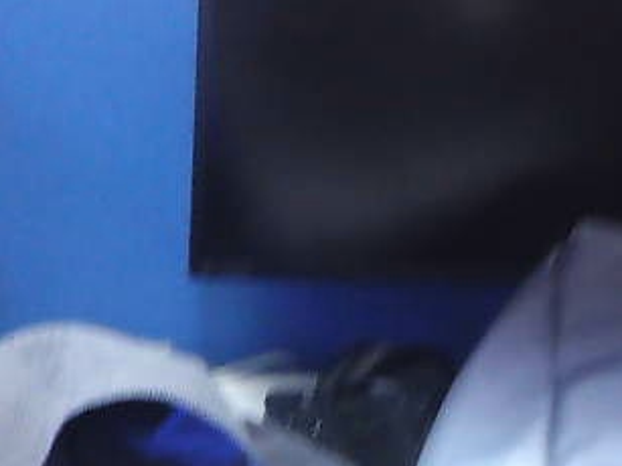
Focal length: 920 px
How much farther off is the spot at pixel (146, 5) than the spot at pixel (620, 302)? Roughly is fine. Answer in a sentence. Taking the spot at pixel (620, 302) as the reference, the spot at pixel (146, 5) is farther away by 16 centimeters.
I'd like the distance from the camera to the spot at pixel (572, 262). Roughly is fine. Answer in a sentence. From the lens, the spot at pixel (572, 262) is about 54 centimeters away.
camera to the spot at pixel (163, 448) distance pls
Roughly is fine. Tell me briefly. The depth of the spot at pixel (163, 448) is 39 centimeters.
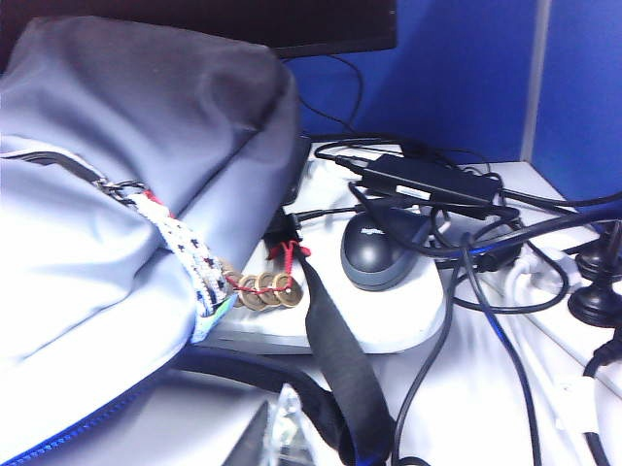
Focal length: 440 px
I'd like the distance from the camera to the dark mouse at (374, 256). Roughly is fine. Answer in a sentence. From the lens, the dark mouse at (374, 256) is about 33 centimeters away.
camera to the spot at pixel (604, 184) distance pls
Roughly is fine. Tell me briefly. The depth of the spot at pixel (604, 184) is 47 centimeters.
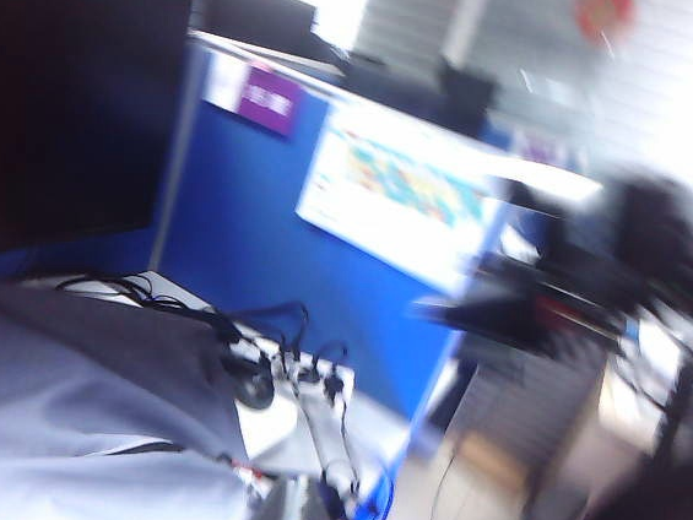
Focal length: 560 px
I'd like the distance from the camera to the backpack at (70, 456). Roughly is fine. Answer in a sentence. From the lens, the backpack at (70, 456) is about 41 centimeters away.
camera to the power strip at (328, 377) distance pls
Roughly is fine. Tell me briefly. The depth of the power strip at (328, 377) is 93 centimeters.
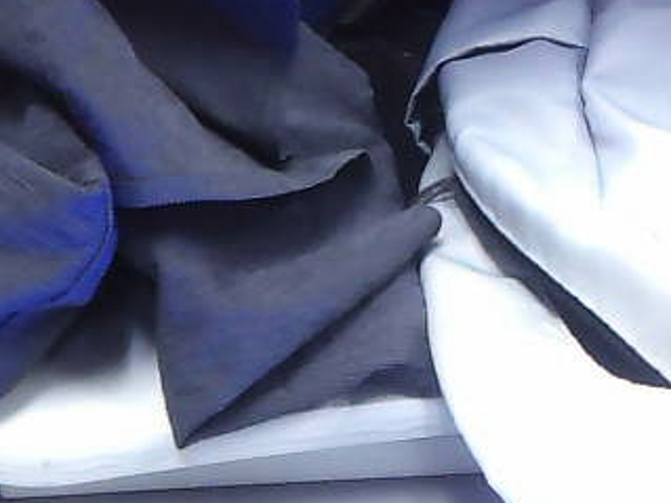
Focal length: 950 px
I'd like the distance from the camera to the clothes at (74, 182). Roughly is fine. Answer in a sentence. From the lens, the clothes at (74, 182) are about 30 centimeters away.
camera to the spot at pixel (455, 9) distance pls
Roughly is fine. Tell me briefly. The depth of the spot at pixel (455, 9) is 47 centimeters.
